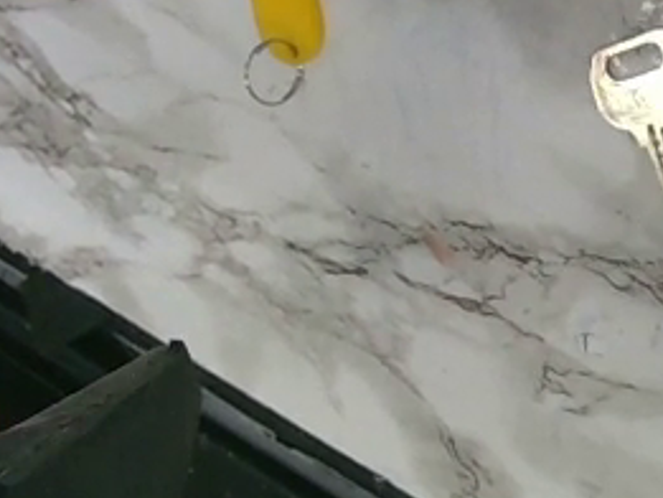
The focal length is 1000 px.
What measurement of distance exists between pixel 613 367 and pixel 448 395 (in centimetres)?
5.8

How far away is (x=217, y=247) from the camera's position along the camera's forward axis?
333 mm

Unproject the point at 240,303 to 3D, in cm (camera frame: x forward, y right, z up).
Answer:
(33.6, -2.8, -1.8)

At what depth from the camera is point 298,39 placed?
278 millimetres

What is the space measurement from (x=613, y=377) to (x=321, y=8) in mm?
125

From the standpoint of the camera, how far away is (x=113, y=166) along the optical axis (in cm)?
35.0

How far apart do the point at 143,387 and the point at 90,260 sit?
0.822 feet

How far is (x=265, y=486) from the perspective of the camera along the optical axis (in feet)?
1.209

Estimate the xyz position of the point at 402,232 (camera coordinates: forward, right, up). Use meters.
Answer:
(0.281, 0.020, 0.005)

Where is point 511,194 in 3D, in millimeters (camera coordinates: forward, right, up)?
(253, 46, 14)

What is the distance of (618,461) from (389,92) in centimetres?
11.7

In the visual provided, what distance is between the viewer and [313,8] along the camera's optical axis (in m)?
0.271

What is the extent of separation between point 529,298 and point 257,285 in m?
0.100

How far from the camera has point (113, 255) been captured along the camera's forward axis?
0.369 meters

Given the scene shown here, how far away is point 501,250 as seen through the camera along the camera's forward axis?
0.861ft

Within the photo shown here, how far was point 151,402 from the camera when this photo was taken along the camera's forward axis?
0.451 ft

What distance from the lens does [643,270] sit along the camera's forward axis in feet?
0.779

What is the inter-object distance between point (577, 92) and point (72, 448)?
0.509 ft
